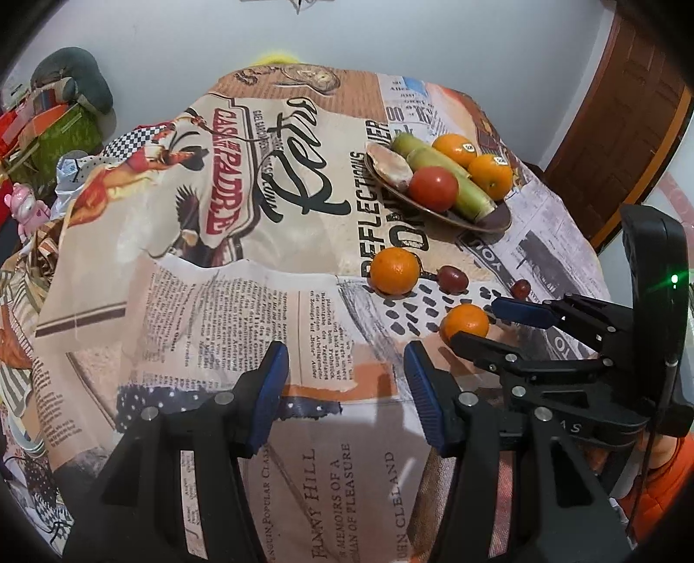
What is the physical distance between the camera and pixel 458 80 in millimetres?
1083

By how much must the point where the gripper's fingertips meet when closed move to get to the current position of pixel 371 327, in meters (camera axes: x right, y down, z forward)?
(0.017, -0.001, 0.052)

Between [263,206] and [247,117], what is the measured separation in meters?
0.219

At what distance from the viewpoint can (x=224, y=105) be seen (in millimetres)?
318

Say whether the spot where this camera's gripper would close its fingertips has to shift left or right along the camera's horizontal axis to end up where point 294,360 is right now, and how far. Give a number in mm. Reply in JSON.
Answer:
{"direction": "left", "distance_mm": 32}

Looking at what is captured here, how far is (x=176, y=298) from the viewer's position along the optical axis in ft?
0.542

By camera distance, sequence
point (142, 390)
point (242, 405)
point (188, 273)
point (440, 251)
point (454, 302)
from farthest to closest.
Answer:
point (440, 251) > point (454, 302) > point (188, 273) > point (142, 390) > point (242, 405)

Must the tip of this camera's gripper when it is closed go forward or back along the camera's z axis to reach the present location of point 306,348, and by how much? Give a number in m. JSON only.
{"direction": "forward", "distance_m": 0.034}

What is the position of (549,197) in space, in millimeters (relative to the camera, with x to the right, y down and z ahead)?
(364, -148, 364)

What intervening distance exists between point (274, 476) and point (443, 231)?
0.255 meters

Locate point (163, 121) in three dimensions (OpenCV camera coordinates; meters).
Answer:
(-0.927, -0.797, 0.923)

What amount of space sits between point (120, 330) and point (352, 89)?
548 millimetres

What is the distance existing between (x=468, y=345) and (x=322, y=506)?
12.8 centimetres

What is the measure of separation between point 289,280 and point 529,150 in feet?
7.444

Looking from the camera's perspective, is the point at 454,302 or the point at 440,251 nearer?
the point at 454,302

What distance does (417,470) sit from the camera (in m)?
0.122

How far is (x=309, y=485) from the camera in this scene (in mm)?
109

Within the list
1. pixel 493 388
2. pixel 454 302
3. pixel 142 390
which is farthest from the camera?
pixel 454 302

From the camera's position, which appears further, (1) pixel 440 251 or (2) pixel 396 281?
(1) pixel 440 251

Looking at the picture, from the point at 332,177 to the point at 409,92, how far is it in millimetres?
375

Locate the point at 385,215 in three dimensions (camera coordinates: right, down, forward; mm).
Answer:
(36, -62, 254)

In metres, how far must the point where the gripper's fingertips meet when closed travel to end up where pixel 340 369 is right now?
0.038

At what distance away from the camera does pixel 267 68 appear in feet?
1.261

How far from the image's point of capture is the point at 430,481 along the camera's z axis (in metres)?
0.117

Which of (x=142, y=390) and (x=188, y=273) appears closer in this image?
(x=142, y=390)

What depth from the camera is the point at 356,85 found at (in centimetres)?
45.3

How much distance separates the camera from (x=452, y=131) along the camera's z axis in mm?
411
